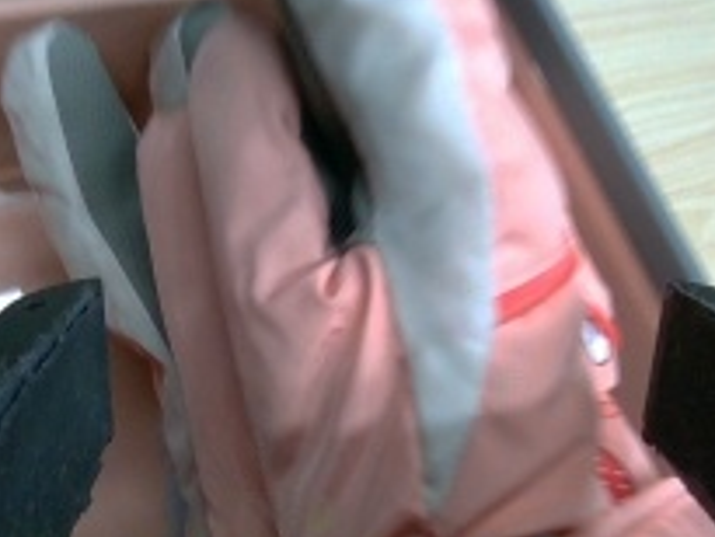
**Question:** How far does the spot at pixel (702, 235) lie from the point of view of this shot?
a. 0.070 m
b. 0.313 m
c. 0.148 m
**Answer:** b

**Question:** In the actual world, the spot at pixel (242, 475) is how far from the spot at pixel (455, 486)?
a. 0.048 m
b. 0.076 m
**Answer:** a

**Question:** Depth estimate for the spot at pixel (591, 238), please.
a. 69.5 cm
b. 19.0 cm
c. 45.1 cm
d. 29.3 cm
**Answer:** b

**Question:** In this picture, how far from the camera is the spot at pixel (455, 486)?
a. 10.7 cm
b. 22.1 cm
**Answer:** a

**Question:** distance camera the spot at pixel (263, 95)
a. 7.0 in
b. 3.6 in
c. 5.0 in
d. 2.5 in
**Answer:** c

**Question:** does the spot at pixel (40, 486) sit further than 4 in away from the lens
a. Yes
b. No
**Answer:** b

